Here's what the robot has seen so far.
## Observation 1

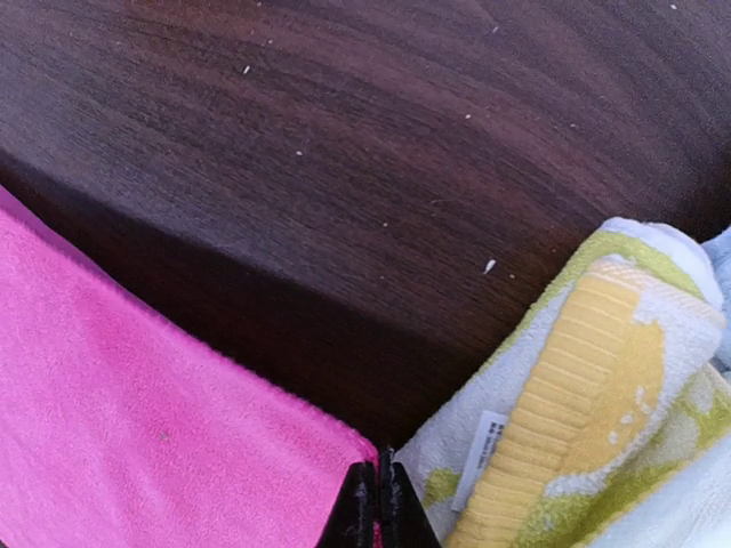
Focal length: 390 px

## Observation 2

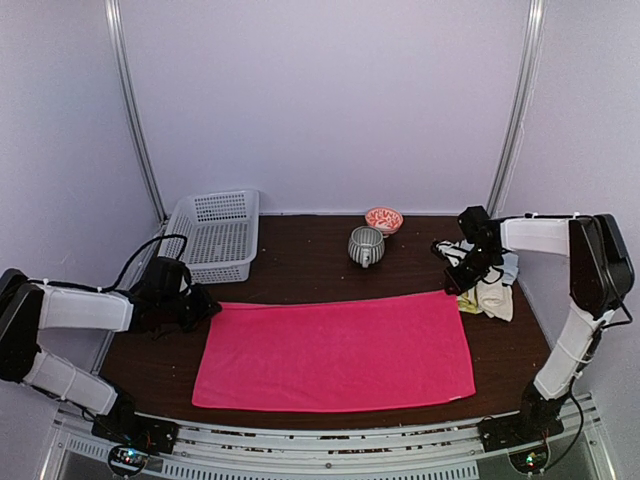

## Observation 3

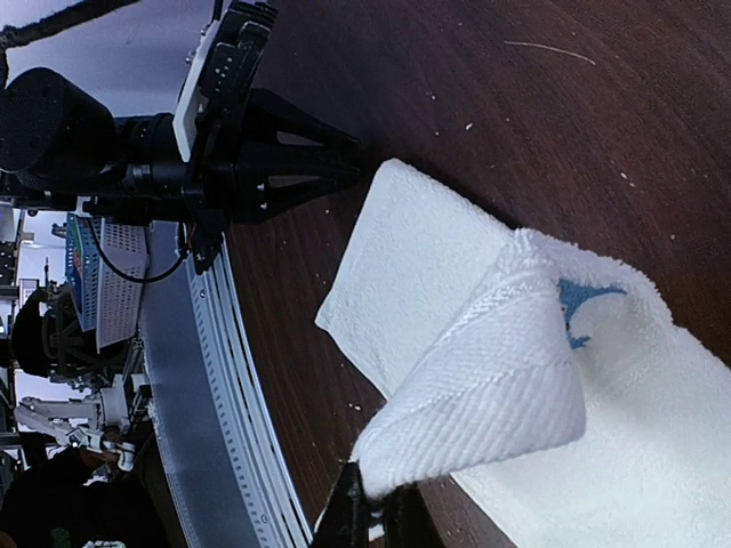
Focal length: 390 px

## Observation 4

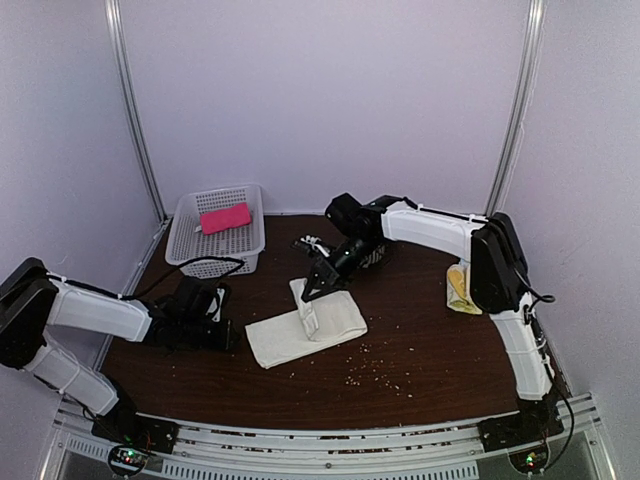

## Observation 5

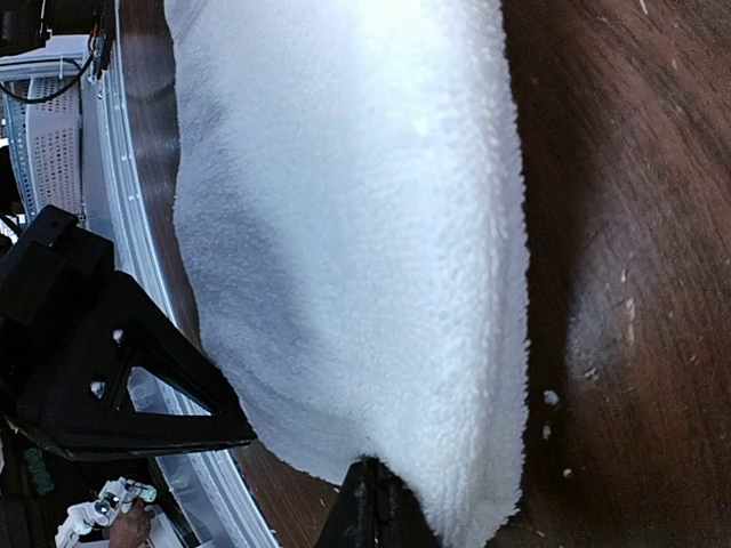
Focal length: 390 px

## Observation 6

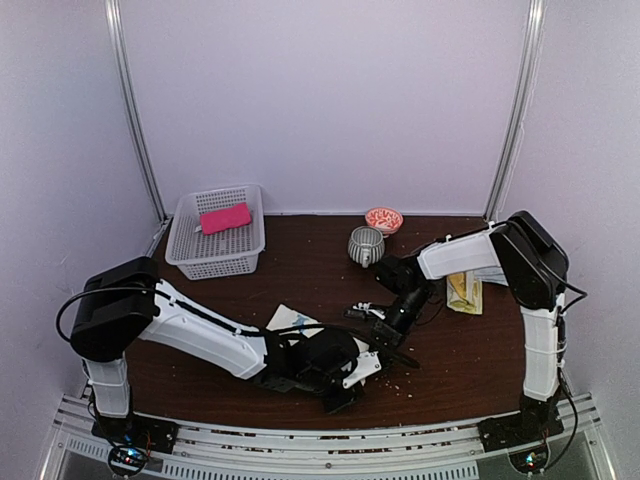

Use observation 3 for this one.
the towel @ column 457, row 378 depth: 72 millimeters.
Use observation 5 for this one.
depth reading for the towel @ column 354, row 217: 72 millimeters.
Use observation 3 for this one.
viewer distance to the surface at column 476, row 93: 194 millimeters.
